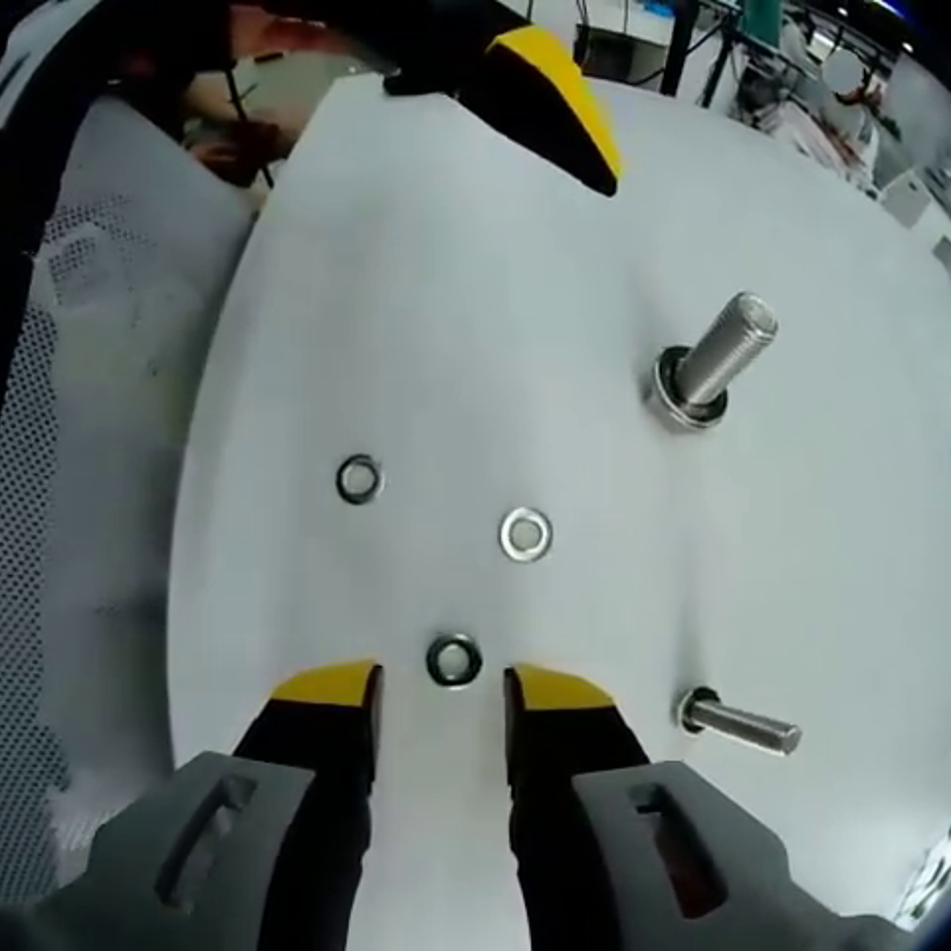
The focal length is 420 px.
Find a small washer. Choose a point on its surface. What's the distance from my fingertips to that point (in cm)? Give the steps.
Where the fingertips would meet: at (439, 676), depth ≈ 12.5 cm
Small washer: at (454, 658), depth ≈ 13.5 cm
Forward = object depth - fingertip depth = 13.5 - 12.5 = 1.0 cm
Right of the fingertips ≈ 0.5 cm
Down from the fingertips ≈ -0.2 cm
Distance = √(forward² + right² + down²) = √(1.0² + 0.5² + (-0.2)²) = 1.1 cm
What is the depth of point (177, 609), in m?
0.15
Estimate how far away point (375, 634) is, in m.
0.14
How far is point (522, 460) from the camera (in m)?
0.15
